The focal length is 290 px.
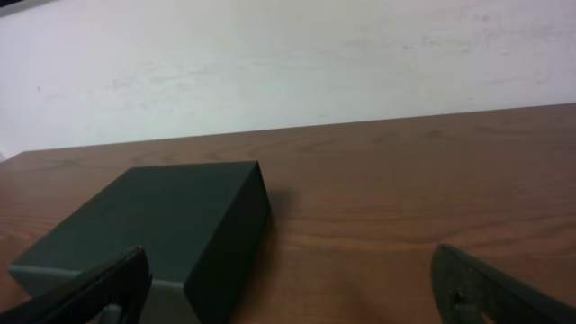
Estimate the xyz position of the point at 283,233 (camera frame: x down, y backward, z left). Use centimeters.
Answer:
(9.0, -36.2, 0.2)

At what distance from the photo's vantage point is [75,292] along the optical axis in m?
0.067

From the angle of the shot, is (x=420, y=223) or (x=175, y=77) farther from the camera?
(x=175, y=77)

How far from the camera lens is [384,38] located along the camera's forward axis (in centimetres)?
52.3

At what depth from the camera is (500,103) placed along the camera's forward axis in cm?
52.9

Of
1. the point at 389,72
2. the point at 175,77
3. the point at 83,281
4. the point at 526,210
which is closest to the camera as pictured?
the point at 83,281

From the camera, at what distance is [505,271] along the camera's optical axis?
0.262 m

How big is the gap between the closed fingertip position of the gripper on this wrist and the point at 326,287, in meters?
0.214

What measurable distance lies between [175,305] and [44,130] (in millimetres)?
911

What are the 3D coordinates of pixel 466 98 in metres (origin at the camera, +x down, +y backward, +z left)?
(-0.115, -0.539, -0.337)

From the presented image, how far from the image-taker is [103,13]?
24.90 inches

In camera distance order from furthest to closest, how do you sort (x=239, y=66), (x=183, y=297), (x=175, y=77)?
1. (x=175, y=77)
2. (x=239, y=66)
3. (x=183, y=297)

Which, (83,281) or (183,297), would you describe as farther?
(183,297)

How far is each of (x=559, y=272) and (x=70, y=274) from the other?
1.392ft

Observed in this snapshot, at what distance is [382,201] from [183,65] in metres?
0.517

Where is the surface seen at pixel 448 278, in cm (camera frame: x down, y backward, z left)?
(3.4, -8.2, -4.6)

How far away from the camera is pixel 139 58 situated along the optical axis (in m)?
0.665

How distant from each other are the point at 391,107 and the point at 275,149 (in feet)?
0.802

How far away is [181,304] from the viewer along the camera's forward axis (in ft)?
0.747

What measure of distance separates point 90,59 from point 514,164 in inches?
34.49

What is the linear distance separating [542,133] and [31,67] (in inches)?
44.07

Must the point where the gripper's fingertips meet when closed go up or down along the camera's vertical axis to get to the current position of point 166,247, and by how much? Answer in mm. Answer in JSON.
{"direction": "down", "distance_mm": 42}

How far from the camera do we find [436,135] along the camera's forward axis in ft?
1.633

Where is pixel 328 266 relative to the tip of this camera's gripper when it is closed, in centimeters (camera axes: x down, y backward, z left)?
(7.7, -21.1, -4.6)

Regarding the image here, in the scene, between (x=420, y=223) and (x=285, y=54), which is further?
(x=285, y=54)

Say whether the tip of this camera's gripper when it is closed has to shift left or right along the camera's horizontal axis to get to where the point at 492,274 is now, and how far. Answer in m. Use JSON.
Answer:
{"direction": "right", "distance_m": 0.052}

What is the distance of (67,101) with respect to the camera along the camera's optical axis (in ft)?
2.568
